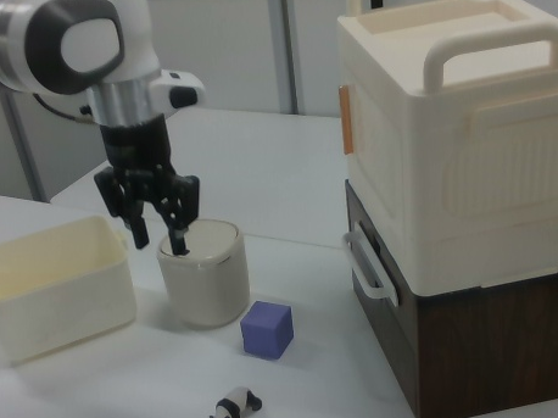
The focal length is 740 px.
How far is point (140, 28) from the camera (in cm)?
77.3
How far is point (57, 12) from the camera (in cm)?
68.8
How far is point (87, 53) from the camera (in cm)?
71.1
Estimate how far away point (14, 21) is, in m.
0.692
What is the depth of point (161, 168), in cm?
85.7
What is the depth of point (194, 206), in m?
0.886
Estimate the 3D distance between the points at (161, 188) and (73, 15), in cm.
23.2
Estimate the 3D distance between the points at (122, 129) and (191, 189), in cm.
10.3
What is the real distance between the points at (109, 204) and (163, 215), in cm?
8.2
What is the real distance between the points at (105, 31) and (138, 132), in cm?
12.8
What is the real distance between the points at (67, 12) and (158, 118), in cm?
18.2
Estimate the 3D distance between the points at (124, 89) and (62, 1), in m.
0.117
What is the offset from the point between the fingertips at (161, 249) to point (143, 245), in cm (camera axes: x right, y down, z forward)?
-2.5, -0.5, 0.9
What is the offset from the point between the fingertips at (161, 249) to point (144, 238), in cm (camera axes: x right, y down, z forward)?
-2.3, -1.4, 0.9
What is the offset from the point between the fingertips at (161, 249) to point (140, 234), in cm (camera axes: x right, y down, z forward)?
-2.6, -1.9, 0.1
